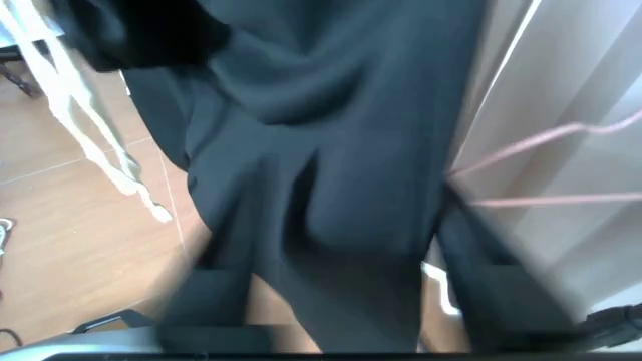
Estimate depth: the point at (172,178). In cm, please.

147.1 centimetres

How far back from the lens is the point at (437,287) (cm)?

118.5 centimetres

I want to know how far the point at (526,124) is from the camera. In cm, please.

65.5 centimetres

